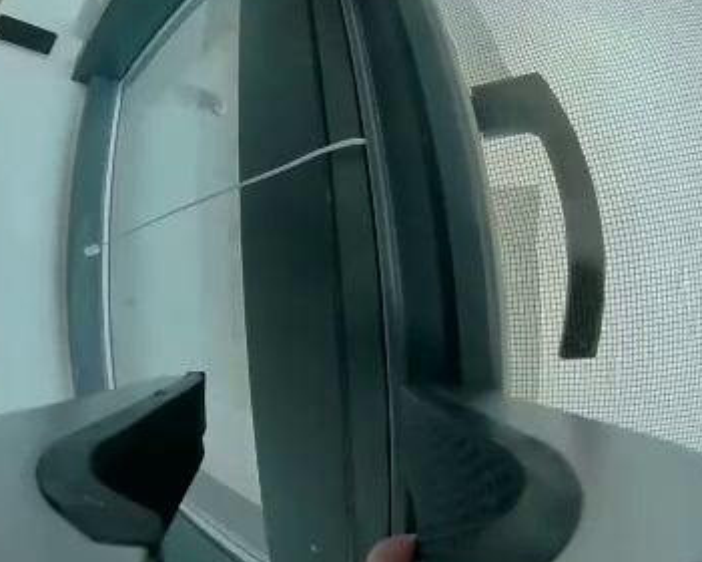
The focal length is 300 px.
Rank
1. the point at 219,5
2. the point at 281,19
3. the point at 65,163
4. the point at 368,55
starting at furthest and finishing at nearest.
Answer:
1. the point at 65,163
2. the point at 219,5
3. the point at 281,19
4. the point at 368,55

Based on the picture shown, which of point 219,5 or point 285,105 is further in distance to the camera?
point 219,5

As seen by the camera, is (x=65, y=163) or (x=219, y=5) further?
(x=65, y=163)

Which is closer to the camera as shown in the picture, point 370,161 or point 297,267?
point 370,161

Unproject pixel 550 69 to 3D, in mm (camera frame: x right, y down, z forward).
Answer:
(117, -111, 133)

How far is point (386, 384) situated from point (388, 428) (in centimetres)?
2.9

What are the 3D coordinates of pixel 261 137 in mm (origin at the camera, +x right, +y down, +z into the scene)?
(-50, -82, 155)

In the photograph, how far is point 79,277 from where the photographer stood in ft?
1.605

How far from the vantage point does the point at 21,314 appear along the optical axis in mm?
416

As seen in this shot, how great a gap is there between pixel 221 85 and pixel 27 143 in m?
0.514

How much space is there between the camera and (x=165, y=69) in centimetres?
40.6

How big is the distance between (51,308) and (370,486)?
2.384 ft

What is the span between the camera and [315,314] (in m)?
0.143

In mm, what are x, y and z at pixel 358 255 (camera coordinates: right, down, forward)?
(3, -10, 123)

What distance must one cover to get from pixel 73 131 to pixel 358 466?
80.7cm

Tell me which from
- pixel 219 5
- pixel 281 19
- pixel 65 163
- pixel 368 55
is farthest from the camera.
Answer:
pixel 65 163

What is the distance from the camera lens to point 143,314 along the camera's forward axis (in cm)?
46.9

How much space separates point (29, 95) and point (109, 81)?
0.636 feet

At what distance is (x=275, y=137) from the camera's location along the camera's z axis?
0.150m

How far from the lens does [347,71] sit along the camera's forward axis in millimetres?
118

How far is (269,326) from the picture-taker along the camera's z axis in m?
0.160

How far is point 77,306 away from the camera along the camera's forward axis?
489mm

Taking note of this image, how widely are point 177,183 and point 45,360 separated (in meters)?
0.519
